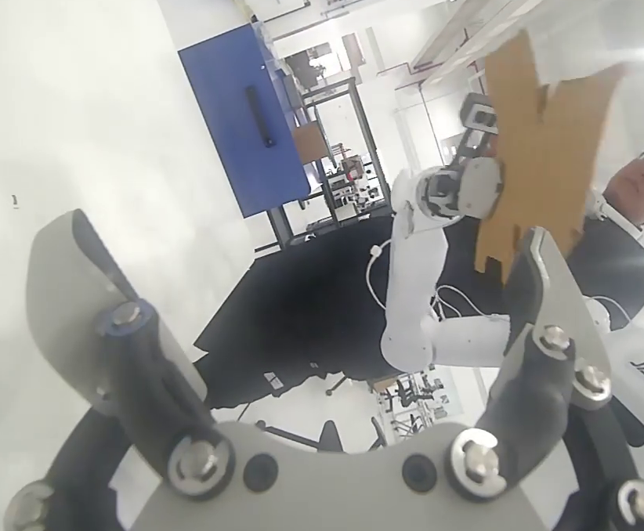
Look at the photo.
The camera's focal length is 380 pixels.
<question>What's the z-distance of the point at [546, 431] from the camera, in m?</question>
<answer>0.067</answer>
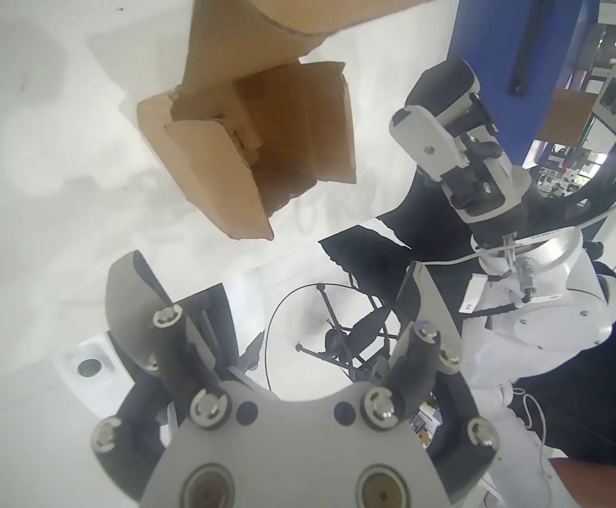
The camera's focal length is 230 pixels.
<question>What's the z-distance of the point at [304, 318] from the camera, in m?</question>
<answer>1.796</answer>
